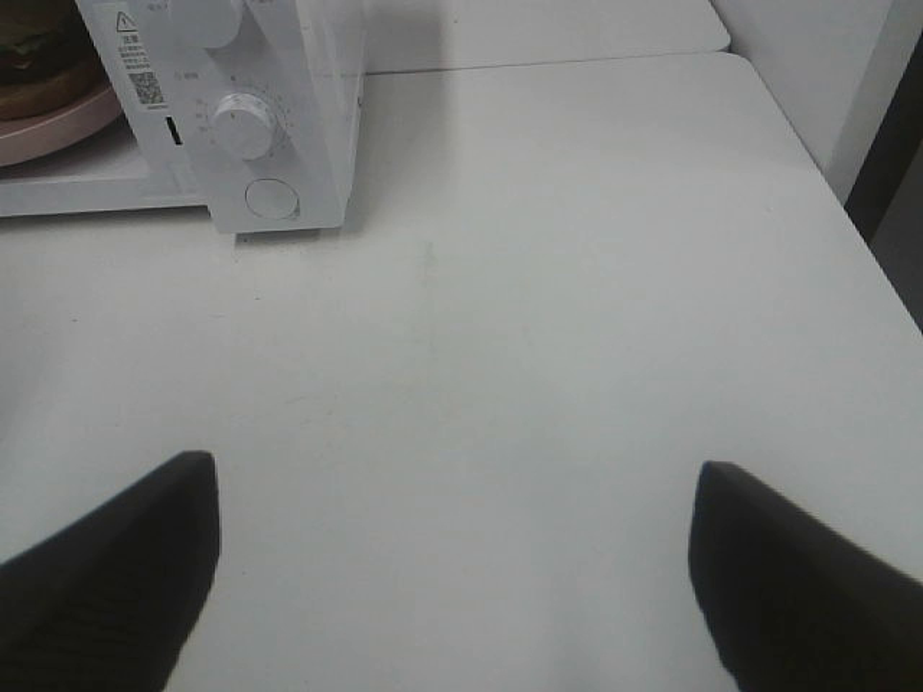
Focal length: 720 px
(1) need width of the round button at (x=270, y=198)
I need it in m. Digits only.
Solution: 0.03
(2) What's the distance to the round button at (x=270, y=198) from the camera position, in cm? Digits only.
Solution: 50
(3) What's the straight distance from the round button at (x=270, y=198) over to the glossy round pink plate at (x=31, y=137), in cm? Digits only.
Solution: 16
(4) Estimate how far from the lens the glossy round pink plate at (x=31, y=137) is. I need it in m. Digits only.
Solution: 0.48
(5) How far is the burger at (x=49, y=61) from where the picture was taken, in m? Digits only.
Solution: 0.49
